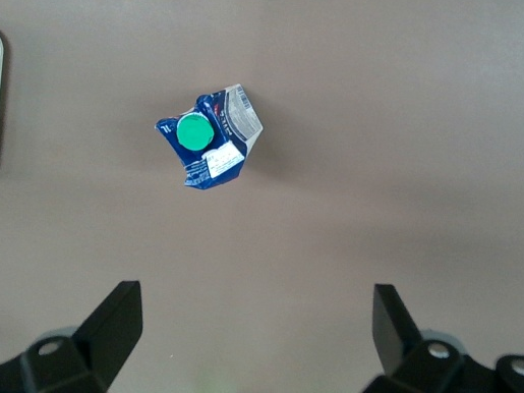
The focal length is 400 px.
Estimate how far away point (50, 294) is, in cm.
60.4
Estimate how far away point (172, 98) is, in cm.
54.3
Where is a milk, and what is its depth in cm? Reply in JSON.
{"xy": [208, 144], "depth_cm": 34.8}
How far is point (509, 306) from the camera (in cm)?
60.2
